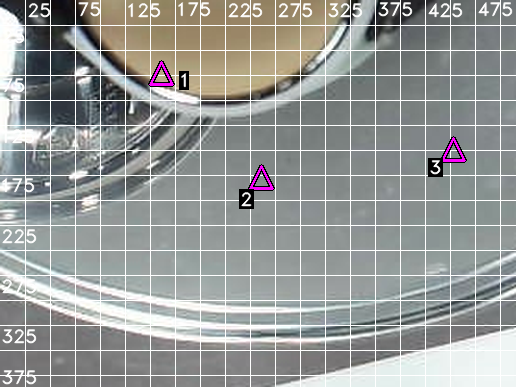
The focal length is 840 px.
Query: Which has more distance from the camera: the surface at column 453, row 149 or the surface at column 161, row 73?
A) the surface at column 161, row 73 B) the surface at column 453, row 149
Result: B
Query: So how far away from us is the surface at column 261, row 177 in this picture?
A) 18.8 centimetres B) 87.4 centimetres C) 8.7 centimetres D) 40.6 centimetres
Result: A
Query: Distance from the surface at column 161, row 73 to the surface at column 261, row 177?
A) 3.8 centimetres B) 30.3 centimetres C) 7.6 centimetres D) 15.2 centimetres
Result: C
